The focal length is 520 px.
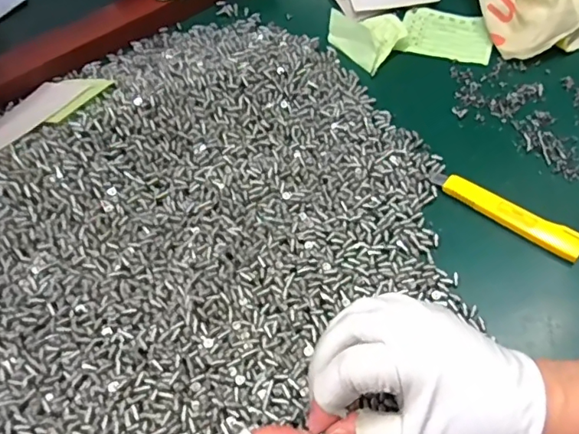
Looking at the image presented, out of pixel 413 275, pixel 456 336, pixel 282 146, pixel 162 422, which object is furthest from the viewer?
pixel 282 146

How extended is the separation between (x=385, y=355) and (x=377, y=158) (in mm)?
223

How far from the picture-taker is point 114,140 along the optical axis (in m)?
0.455

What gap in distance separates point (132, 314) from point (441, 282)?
0.722 ft

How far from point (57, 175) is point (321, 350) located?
283 millimetres

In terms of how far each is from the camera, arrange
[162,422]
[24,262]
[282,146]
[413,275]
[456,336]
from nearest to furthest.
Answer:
[456,336] < [162,422] < [413,275] < [24,262] < [282,146]

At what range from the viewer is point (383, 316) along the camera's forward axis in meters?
0.259

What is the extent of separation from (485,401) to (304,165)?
252 mm

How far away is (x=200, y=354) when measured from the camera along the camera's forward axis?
13.97 inches

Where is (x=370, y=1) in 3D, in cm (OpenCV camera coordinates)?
(8.6, -22.3, 53.6)

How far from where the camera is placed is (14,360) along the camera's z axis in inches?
15.10

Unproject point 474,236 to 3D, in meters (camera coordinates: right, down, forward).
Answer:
(0.144, 0.015, 0.384)

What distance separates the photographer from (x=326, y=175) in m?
0.429

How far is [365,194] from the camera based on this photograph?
1.353 feet

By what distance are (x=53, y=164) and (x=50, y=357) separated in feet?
0.504

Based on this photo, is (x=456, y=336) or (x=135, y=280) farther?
(x=135, y=280)

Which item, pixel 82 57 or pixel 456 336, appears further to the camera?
pixel 82 57

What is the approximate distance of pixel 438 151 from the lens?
1.400 ft

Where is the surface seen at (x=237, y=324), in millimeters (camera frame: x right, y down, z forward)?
(-35, 76, 369)

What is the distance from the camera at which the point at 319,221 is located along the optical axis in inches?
15.90

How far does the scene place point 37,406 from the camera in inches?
13.98

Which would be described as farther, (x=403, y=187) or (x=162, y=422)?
(x=403, y=187)
